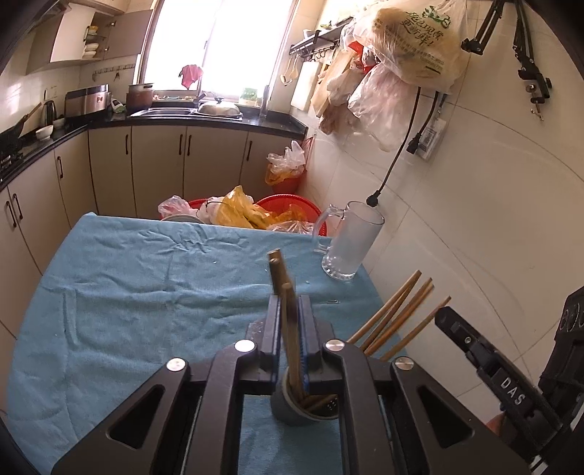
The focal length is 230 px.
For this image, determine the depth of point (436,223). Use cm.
43.3cm
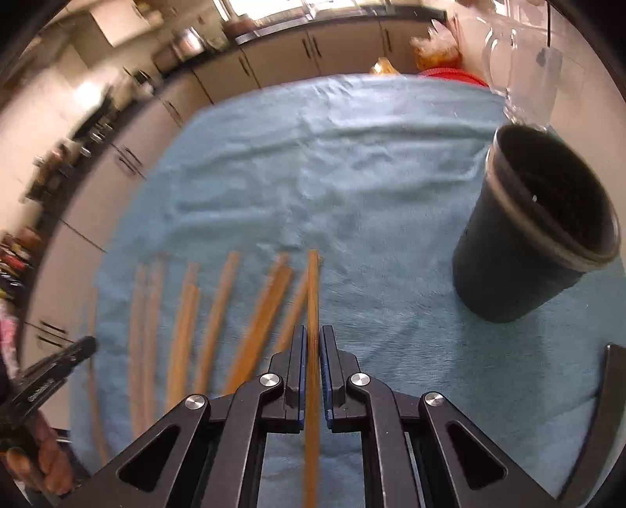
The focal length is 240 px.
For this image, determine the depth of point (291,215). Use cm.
20.0cm
